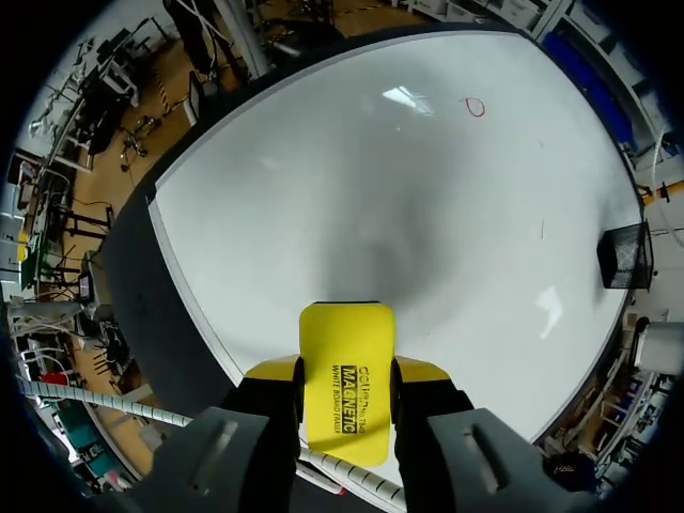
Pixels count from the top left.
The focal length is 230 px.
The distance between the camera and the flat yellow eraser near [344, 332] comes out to 10.0 cm.
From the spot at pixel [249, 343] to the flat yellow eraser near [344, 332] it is 12.4 cm.
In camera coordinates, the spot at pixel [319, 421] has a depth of 9.1 cm.
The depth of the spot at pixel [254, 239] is 18.4 cm.
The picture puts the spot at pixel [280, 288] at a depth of 18.1 cm.
